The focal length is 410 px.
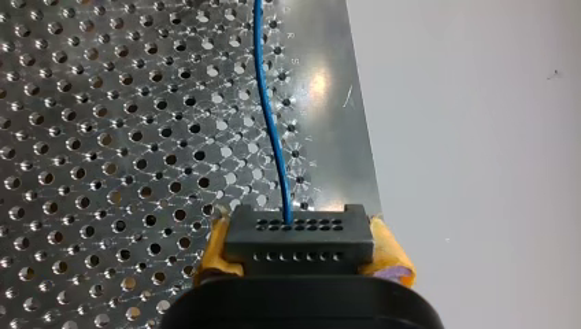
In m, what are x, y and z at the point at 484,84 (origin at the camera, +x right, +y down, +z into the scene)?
(0.166, -0.079, 0.358)

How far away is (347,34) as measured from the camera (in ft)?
1.074

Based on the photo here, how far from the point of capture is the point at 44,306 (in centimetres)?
27.0

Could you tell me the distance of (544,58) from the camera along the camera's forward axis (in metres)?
0.371

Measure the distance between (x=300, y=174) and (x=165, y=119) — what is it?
0.347 ft

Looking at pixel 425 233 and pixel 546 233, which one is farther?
pixel 546 233

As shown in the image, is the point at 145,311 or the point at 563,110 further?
the point at 563,110

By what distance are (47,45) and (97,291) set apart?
169mm

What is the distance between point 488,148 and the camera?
360 mm

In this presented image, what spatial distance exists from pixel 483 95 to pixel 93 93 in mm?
310

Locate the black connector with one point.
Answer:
(298,230)

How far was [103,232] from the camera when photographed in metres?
0.280

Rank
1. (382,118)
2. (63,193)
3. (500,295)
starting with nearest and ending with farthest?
(63,193)
(382,118)
(500,295)

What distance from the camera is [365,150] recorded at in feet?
1.064

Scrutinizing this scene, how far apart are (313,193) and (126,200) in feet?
0.436

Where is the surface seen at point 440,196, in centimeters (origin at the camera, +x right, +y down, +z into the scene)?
(12.6, 1.7, 35.0)

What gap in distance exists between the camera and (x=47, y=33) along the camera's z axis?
0.281 metres

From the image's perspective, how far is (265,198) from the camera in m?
0.306
